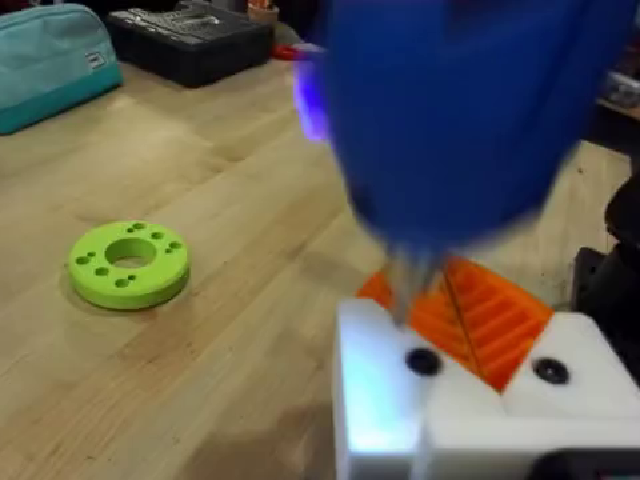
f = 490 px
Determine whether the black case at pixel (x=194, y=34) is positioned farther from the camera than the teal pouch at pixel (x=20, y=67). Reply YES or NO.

YES

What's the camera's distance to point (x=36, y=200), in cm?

43.5 cm

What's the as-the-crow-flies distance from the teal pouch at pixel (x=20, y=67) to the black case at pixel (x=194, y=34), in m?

0.258 m

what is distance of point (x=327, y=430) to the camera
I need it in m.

0.312 m

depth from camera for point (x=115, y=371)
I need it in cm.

31.5 cm

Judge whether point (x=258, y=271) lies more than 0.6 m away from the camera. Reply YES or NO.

NO

